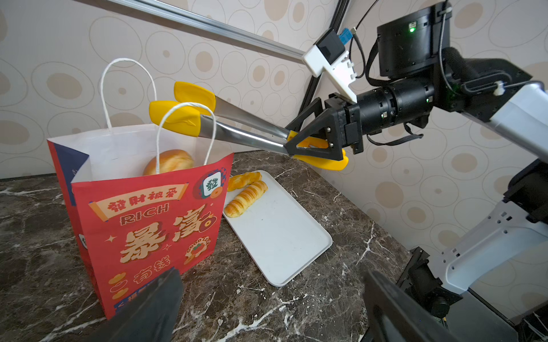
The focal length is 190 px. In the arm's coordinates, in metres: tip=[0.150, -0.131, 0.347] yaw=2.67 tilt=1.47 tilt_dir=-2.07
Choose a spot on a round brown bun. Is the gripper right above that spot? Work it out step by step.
Round brown bun: pixel (175, 159)
Going straight down, the gripper lands: below the picture
Error right in the picture ≈ -0.140 m
Error up in the picture ≈ 0.234 m
Picture right, in the arm's axes = (cos(yaw), sin(yaw)) = (cos(2.67), sin(2.67)) = (-0.891, 0.454)
Picture up, in the arm's axes = (-sin(yaw), cos(yaw)) = (-0.454, -0.891)
Move = error right × picture right + error up × picture up = -0.140 × (-0.891, 0.454) + 0.234 × (-0.454, -0.891) = (0.019, -0.272) m
Target = tip + move = (0.150, -0.131) + (0.019, -0.272) = (0.169, -0.403) m
Length of the move = √(0.019² + (-0.272)²) = 0.273 m
Lined up (within 0.02 m)? 0.273 ≥ 0.02, so no
